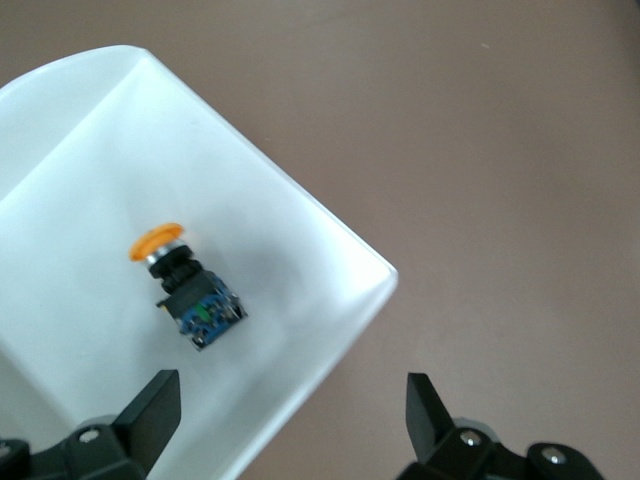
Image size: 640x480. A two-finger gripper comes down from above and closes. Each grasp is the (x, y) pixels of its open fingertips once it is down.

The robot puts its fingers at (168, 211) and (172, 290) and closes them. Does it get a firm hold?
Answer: No

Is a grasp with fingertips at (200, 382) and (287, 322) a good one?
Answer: No

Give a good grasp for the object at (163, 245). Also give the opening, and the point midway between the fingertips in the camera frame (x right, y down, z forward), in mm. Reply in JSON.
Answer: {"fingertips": [[158, 313], [227, 259]], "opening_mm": 59, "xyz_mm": [-88, 31, 263]}

